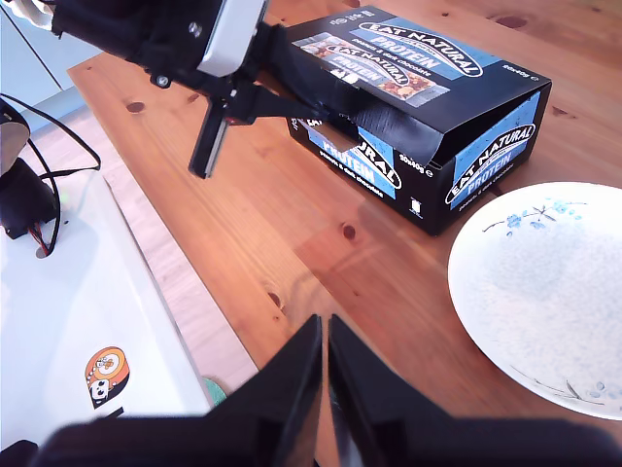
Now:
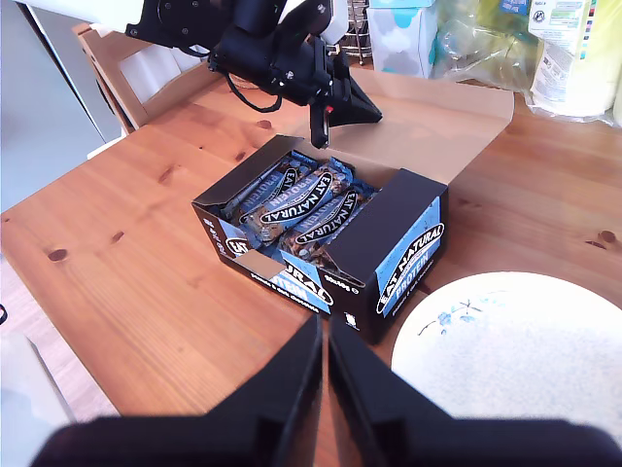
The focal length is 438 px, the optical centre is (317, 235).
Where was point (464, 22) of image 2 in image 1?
out of view
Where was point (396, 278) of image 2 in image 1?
[472, 171]
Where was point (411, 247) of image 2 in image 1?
[497, 141]
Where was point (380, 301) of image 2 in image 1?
[451, 191]
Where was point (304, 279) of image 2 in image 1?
[376, 158]
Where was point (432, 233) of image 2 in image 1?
[521, 133]
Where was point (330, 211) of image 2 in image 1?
hidden
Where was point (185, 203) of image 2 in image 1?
hidden
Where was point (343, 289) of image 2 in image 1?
[416, 171]
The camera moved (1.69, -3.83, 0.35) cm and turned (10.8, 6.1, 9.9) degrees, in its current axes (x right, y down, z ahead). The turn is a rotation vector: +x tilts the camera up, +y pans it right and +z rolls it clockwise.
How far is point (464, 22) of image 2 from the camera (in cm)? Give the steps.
Match in image 1: out of view, so can't triangulate
Estimated depth ≈ 63.3 cm
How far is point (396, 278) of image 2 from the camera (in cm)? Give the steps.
Match in image 1: (472, 171)
Lens distortion: small
Without the rotation = (472, 171) rotated by (-10.8, -6.1, -9.9) degrees = (414, 234)
Disparity in y = 234 - 278 = -44 px
Pixels from centre = 234 - 235 = -1 px
Depth = (focal length × move down - pixels from centre × move ahead) / disparity = (438 × (-3.83) - (-1) × 0.35) / (-44) = (-1677.54 - (-0.35)) / (-44) = -1677.19 / (-44) = 38.1 cm
